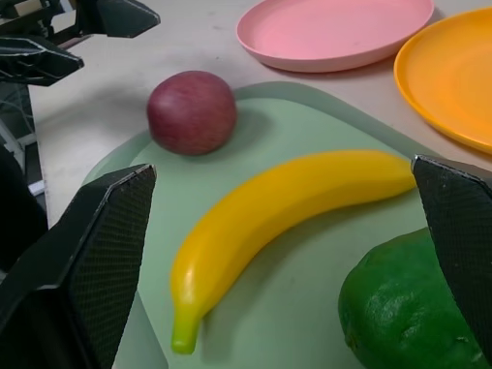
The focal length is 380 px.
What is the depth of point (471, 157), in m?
0.222
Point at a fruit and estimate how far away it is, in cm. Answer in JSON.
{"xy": [310, 185], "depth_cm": 20.2}
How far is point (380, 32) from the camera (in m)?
0.350
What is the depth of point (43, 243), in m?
0.064
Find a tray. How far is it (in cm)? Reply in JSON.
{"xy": [274, 328], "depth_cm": 17.3}
